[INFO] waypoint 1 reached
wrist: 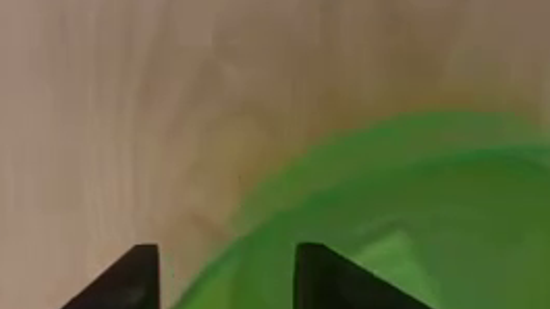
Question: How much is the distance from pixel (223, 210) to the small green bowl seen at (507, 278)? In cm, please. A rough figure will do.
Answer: 6 centimeters

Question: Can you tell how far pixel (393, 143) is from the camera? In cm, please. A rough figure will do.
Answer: 13 centimeters

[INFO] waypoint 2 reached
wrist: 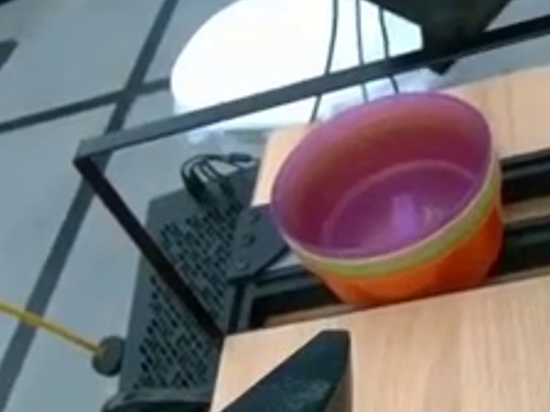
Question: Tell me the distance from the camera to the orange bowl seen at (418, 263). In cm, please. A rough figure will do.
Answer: 39 centimeters

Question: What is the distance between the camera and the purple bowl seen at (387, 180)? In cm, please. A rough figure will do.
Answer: 46 centimeters

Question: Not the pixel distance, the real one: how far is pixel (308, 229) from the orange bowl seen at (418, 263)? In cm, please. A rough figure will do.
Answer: 7 centimeters

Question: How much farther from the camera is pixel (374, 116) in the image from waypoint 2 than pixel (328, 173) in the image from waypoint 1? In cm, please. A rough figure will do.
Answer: 32 centimeters

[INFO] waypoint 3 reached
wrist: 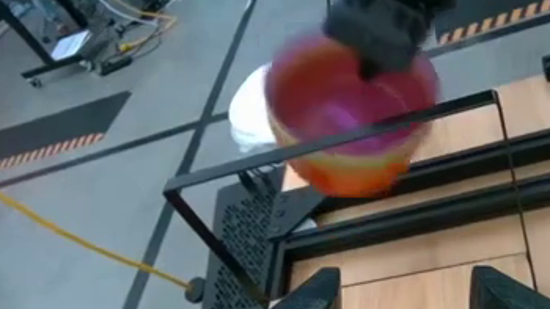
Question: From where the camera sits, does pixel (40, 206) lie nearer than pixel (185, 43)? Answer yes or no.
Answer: yes

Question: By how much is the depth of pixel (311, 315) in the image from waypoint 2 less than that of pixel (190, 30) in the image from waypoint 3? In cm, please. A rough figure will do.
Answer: 318 centimeters

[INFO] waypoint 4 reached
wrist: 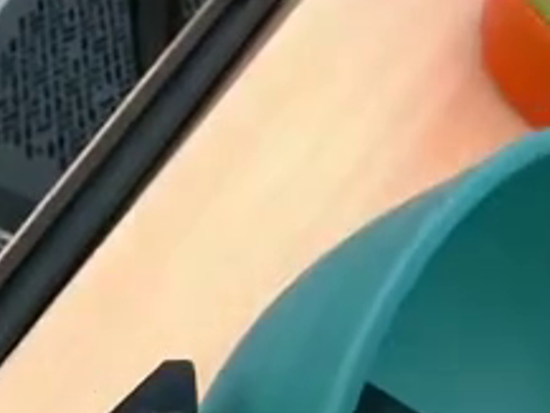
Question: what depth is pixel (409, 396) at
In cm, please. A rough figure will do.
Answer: 15 centimeters

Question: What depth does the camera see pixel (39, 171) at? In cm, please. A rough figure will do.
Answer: 65 centimeters

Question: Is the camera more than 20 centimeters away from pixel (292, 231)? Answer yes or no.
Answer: yes

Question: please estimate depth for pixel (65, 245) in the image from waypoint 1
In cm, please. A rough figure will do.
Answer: 14 centimeters

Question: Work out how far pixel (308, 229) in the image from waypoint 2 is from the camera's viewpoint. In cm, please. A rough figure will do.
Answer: 44 centimeters

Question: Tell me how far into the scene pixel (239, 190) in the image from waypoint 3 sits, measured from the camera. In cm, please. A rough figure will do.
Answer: 108 centimeters

